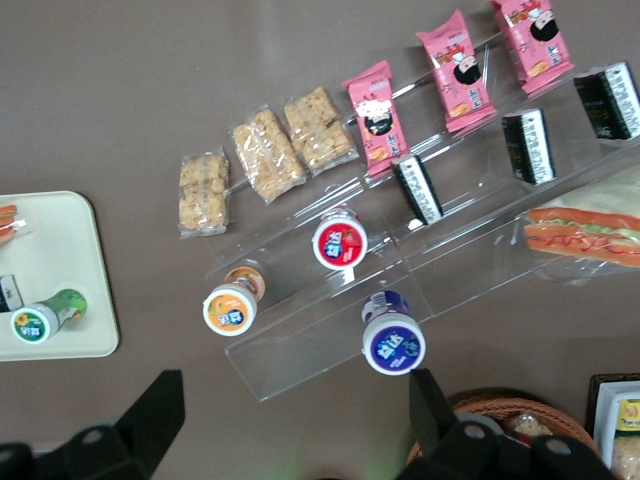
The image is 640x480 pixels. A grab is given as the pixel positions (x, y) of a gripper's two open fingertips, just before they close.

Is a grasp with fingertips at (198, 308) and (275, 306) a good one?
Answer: Yes

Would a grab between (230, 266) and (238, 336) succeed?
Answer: Yes

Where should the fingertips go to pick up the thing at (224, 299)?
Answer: [[207, 283], [263, 320]]

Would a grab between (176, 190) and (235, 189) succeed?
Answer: Yes

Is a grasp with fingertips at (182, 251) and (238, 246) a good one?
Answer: No

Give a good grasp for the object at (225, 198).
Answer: [[176, 195], [235, 191]]

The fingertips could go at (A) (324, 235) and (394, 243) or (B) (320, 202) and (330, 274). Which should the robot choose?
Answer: B

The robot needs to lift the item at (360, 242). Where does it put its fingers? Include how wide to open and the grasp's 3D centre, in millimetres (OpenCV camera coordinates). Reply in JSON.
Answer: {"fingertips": [[305, 236], [375, 238]], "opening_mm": 76, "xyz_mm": [17, -3, 419]}

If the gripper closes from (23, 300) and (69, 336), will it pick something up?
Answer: Yes

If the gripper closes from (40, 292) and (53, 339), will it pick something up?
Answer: Yes

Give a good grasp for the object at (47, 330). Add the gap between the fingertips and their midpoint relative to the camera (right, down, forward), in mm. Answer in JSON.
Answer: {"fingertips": [[31, 295], [63, 337]], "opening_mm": 75, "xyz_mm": [-400, 110, 552]}

